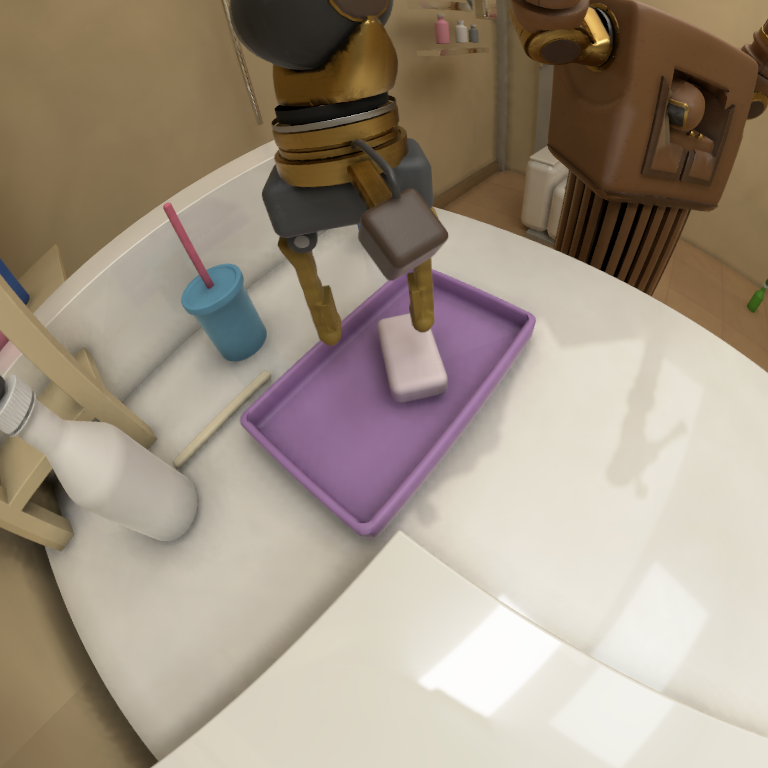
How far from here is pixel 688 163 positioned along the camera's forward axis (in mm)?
370

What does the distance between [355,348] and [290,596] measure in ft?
0.783

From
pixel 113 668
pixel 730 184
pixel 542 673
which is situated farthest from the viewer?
pixel 730 184

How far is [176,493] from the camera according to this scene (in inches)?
10.21

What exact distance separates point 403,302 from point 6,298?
38.2 cm

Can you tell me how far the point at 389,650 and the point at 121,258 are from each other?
41.6 centimetres

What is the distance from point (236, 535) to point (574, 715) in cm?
27.9

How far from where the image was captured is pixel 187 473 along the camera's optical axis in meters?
0.310

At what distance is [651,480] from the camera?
0.248m

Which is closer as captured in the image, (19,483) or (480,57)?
(19,483)

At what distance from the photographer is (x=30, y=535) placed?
22.4cm

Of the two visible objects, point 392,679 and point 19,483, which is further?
point 19,483

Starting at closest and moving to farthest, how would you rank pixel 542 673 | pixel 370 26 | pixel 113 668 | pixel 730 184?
pixel 370 26 < pixel 542 673 < pixel 113 668 < pixel 730 184

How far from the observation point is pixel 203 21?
0.611m

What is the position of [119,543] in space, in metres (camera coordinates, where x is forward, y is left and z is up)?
(0.271, 0.269, -0.162)

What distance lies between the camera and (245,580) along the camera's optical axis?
0.249 meters

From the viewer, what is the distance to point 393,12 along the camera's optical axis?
1034mm

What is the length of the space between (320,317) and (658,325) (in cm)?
38.7

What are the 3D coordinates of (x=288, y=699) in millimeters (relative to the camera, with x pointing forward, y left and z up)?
(129, 49, -161)

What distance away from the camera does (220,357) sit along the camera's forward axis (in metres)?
0.391

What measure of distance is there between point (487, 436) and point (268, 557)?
21.0 cm

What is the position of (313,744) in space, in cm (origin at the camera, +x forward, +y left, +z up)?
(11.3, 3.6, -18.2)

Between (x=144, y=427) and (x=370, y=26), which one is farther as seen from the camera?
(x=144, y=427)
